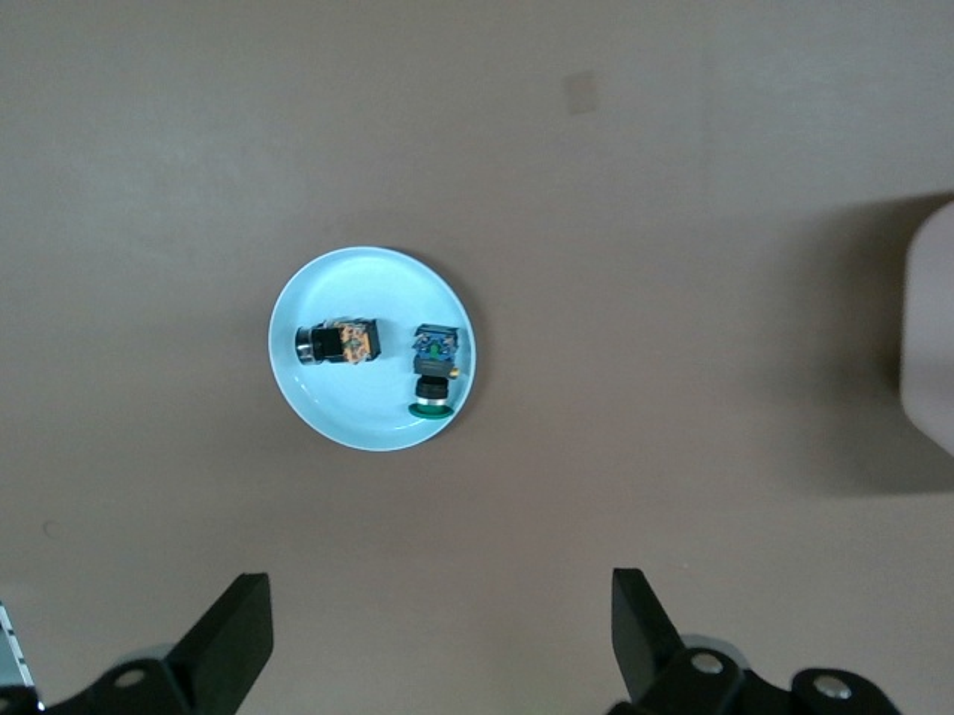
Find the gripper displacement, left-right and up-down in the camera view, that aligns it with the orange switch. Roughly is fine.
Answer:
The planar move that aligns the end effector with the orange switch is 11 cm left and 5 cm up.
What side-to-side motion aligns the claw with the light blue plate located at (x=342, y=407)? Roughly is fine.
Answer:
For the fingers to line up with the light blue plate, the hand should shift 12 cm left.
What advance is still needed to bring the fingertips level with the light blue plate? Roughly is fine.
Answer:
The along-axis distance from the fingertips to the light blue plate works out to 37 cm.
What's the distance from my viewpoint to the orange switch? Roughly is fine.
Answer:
The camera sees the orange switch at a depth of 49 cm.
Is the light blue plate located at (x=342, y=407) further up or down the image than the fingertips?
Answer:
In the image, the light blue plate located at (x=342, y=407) appears further up.
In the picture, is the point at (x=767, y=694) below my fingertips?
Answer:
Yes.
